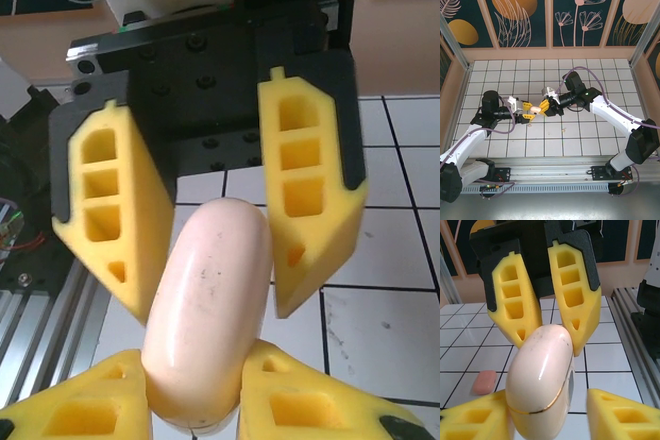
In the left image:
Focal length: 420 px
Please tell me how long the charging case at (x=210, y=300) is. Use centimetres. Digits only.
4.9
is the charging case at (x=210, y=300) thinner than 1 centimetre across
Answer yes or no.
No
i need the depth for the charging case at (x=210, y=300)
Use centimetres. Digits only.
8.1
